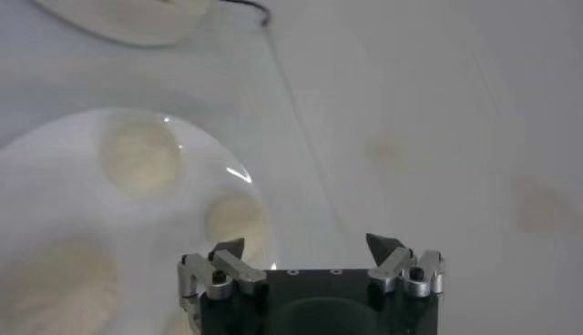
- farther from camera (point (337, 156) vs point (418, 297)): Point (337, 156).
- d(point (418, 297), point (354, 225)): 17.4 inches.
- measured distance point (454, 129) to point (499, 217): 5.7 inches.
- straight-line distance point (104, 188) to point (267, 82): 14.7 inches.
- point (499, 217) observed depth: 17.2 inches.
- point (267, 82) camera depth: 23.2 inches.
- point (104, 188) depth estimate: 12.0 inches.
